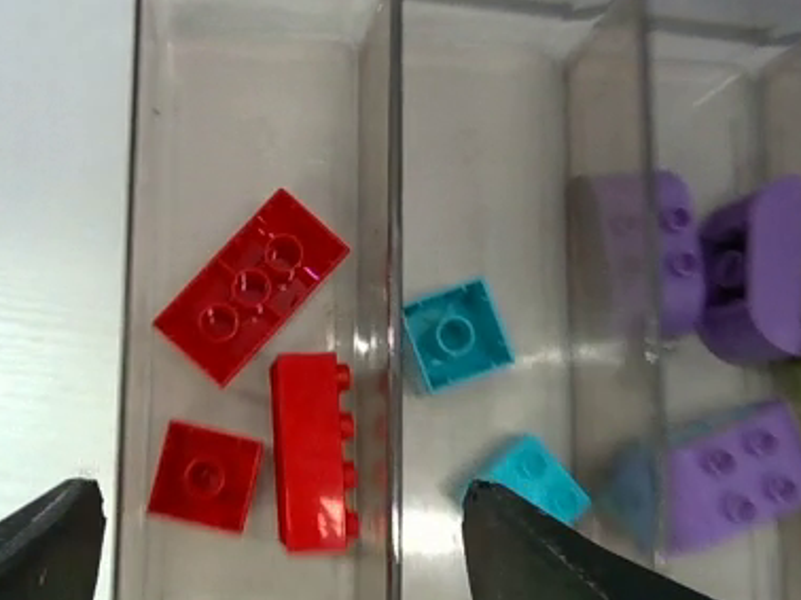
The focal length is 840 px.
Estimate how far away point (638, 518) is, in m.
0.263
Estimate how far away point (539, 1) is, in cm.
28.3
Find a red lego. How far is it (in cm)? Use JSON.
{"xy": [259, 278], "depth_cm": 27.6}
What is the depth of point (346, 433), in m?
0.265
